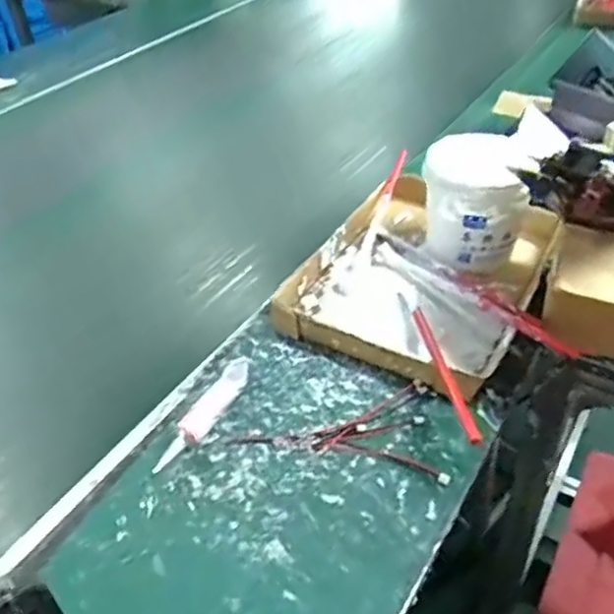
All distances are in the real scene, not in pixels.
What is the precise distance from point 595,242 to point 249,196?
61.53 inches

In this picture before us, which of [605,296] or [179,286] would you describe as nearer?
[605,296]

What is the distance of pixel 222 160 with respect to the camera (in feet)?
6.67

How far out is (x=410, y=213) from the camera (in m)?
0.82

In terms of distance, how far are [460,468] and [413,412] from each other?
69 mm

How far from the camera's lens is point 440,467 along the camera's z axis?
1.774ft

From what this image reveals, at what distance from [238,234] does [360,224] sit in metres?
1.29

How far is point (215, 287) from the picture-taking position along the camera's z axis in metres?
2.08

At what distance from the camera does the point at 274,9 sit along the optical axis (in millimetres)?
2398

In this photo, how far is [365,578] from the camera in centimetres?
47.2

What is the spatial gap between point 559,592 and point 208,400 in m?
0.67

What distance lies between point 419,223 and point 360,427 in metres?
0.33

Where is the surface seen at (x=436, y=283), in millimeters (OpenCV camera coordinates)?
(147, -26, 714)

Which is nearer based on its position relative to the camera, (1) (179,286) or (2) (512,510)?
(2) (512,510)

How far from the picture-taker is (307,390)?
0.62 meters

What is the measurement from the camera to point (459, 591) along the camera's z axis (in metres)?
1.12

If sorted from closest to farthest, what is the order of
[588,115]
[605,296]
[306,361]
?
[605,296] → [306,361] → [588,115]

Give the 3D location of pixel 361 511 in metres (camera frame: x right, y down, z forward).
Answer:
(0.045, 0.167, 0.514)

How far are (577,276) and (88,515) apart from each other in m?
0.45

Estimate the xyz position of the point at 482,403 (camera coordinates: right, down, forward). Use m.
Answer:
(0.164, 0.091, 0.590)

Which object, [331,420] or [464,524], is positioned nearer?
[331,420]

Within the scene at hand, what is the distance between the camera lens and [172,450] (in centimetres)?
55.0

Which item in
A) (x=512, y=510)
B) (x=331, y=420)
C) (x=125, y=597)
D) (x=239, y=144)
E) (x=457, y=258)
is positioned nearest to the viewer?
(x=125, y=597)
